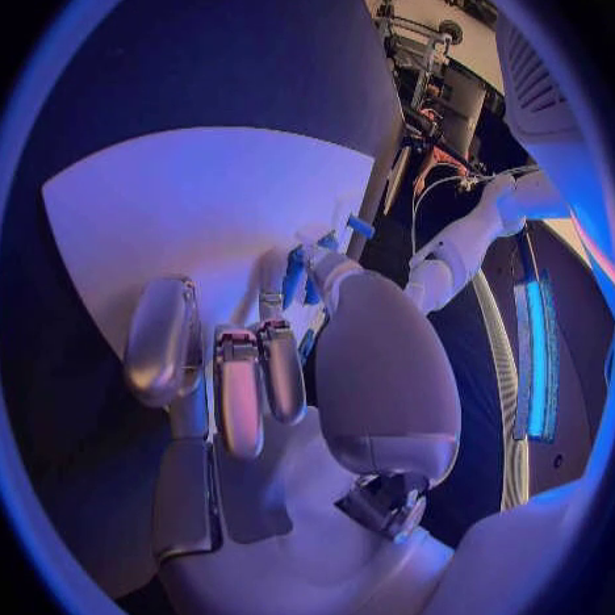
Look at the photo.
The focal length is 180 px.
Give the depth of point x=277, y=276 relative to the camera.
1: 24.6 centimetres 2: 14.8 centimetres
2
how far is point x=360, y=171 from point x=252, y=289 in real life
1: 21.7 centimetres 2: 7.3 centimetres 3: 12.6 centimetres
1
whats closer to the camera point x=280, y=145 or point x=434, y=295
1: point x=434, y=295 2: point x=280, y=145
2
how far between point x=309, y=189 and point x=280, y=145
1: 10.6 centimetres 2: 5.1 centimetres
2
Estimate how far from the lens point x=360, y=171 is.
1: 91.1 centimetres 2: 45.4 centimetres 3: 11.3 centimetres 4: 22.6 centimetres
4
